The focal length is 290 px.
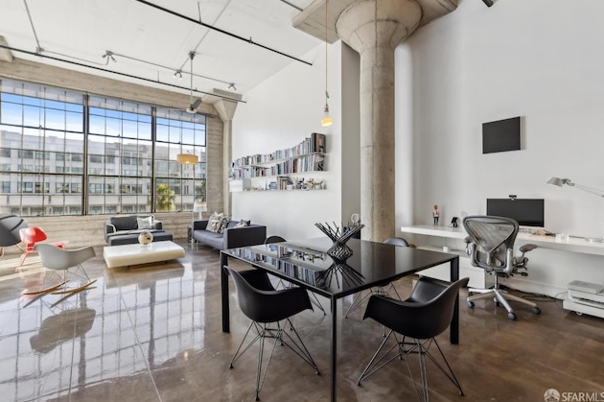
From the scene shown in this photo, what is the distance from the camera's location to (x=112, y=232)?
22.2ft

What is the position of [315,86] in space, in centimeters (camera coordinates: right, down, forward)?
(29, -239, 607)

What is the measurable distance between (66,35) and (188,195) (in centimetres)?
466

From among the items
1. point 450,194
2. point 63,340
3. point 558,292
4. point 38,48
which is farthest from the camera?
point 38,48

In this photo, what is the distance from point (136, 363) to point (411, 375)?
208 centimetres

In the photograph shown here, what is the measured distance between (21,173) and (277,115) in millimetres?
6078

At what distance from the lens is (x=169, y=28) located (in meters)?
5.27

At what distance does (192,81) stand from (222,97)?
92 cm

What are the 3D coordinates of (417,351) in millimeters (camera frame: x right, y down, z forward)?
(928, 1208, 2318)

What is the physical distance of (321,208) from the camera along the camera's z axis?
5890 millimetres

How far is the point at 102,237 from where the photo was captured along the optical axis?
7.49 meters

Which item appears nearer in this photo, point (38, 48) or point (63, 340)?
point (63, 340)

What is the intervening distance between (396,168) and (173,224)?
21.5ft

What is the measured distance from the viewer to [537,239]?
3.31 metres

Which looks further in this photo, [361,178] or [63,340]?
[361,178]

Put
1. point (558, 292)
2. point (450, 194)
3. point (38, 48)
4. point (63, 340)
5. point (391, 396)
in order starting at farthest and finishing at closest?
1. point (38, 48)
2. point (450, 194)
3. point (558, 292)
4. point (63, 340)
5. point (391, 396)

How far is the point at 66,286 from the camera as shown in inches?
160

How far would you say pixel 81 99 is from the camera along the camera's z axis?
729cm

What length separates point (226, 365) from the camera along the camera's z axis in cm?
222

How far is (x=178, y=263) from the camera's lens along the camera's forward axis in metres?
5.54

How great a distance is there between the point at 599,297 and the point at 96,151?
32.4 feet

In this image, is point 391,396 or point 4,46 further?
point 4,46

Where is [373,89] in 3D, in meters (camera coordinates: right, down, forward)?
(1.18, -1.83, 4.76)
